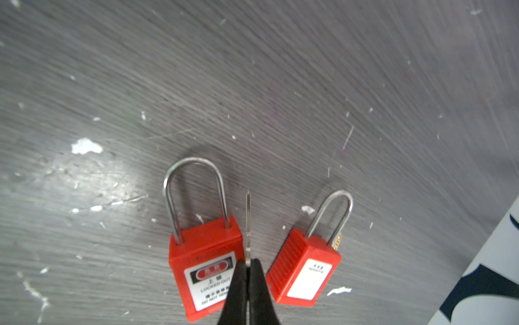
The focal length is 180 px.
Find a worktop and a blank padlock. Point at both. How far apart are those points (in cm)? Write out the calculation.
Worktop: at (280, 84), depth ≈ 10.3 cm
Blank padlock: at (295, 253), depth ≈ 12.7 cm
Gap in the image plane ≈ 10.2 cm
Depth gap = 12.7 - 10.3 = 2.4 cm
Total distance = √(gap in the image plane² + depth gap²) = √(10.2² + 2.4²) = 10.5 cm
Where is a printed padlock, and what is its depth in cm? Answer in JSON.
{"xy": [202, 244], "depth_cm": 9.5}
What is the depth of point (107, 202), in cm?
9.0
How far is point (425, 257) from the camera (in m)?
0.23
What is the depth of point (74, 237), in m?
0.09
